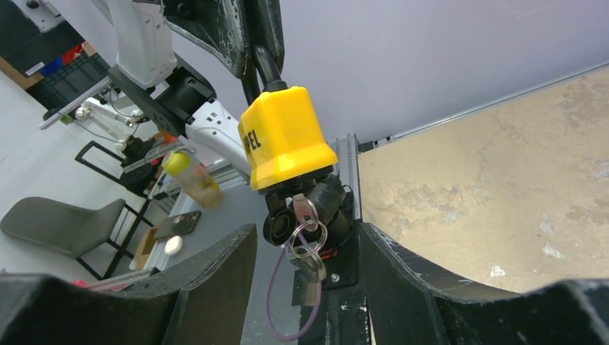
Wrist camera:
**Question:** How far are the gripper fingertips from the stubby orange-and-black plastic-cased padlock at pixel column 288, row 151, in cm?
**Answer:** Around 5 cm.

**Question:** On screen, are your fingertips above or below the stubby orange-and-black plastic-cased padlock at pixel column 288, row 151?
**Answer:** Below.

